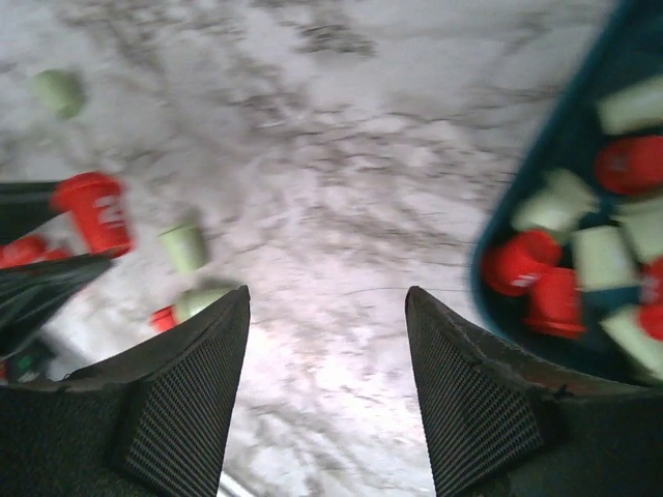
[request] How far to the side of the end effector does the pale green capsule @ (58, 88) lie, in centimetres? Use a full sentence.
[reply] Seen from the wrist camera, the pale green capsule @ (58, 88) is offset from the fingertips by 26.3 centimetres to the left.
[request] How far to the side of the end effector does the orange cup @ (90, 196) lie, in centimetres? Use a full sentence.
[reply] Seen from the wrist camera, the orange cup @ (90, 196) is offset from the fingertips by 12.6 centimetres to the left.
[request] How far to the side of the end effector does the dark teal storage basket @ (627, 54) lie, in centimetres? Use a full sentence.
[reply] Seen from the wrist camera, the dark teal storage basket @ (627, 54) is offset from the fingertips by 19.5 centimetres to the right.
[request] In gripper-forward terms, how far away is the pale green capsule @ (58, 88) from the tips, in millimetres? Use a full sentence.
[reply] The pale green capsule @ (58, 88) lies ahead of the gripper tips, along the gripper axis, by 290 millimetres.
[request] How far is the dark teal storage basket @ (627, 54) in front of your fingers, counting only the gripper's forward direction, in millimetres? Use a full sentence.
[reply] The approach depth from the fingertips to the dark teal storage basket @ (627, 54) is about 184 millimetres.
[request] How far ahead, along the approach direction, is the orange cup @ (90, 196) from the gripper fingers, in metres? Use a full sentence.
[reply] The orange cup @ (90, 196) lies ahead of the gripper tips, along the gripper axis, by 0.080 metres.
